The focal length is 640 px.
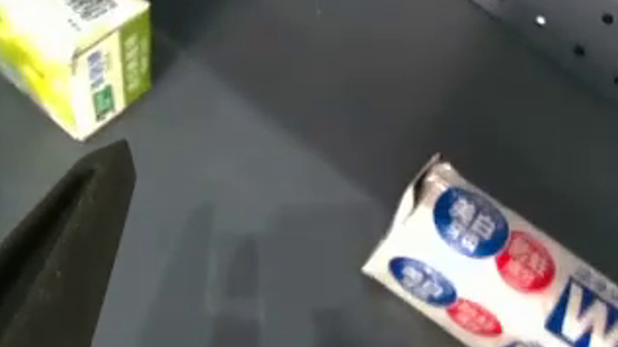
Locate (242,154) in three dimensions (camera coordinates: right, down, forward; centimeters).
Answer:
(-2.7, -0.7, 26.3)

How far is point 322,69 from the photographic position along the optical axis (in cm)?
29.1

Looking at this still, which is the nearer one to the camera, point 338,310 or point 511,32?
point 338,310

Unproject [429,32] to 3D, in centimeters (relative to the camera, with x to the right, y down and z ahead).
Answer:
(6.0, -7.0, 31.5)

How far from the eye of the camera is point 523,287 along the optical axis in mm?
205

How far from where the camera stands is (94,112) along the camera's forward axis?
242mm

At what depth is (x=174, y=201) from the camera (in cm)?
24.9

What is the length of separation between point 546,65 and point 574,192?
0.235ft

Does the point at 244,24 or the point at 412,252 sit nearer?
the point at 412,252

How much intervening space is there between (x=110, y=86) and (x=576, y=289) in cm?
17.9

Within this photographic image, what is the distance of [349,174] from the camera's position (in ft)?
0.883

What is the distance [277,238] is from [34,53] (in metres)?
0.109

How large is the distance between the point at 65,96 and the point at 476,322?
0.166 metres

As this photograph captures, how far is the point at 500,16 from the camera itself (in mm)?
325

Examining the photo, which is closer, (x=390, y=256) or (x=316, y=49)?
(x=390, y=256)

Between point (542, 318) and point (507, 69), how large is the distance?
150 mm

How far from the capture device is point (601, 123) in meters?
0.309

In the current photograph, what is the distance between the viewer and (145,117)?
26.2cm

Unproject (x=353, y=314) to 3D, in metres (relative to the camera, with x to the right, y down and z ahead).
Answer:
(0.017, 0.054, 0.243)

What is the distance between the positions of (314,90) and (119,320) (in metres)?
0.127

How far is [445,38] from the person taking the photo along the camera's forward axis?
1.032 feet
